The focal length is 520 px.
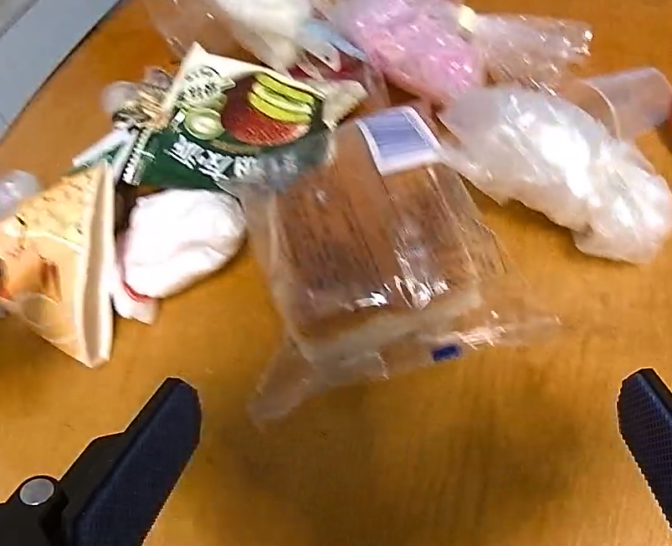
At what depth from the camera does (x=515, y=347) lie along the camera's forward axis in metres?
0.198

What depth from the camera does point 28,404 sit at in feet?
0.796

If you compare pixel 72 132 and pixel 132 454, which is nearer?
pixel 132 454

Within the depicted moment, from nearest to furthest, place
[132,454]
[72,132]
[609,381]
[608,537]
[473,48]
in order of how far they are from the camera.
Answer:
[132,454] < [608,537] < [609,381] < [473,48] < [72,132]

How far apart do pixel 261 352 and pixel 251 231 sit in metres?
0.054

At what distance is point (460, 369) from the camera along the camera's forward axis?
200 mm

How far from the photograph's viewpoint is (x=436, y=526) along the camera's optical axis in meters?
0.169

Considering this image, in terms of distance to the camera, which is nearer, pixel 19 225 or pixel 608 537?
pixel 608 537

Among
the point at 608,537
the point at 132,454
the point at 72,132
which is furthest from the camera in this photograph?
the point at 72,132

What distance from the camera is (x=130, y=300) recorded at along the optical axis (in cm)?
23.9

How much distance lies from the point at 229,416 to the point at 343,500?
0.203 feet

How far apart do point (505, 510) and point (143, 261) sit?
19.2cm

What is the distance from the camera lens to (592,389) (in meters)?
0.179

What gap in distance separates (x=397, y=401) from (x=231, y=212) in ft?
0.363

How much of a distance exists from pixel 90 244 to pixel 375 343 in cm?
15.0

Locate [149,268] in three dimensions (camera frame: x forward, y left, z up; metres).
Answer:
(0.235, 0.090, 0.001)

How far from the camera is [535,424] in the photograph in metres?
0.179

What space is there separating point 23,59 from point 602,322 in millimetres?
1326

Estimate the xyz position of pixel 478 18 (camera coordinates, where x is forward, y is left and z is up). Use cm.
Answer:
(23.3, -7.1, 13.1)

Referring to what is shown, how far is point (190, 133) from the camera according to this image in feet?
0.850

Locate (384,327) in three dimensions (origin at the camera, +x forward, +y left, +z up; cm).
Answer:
(17.7, -1.7, -1.9)

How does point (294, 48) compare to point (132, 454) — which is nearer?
point (132, 454)

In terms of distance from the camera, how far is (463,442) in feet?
0.603
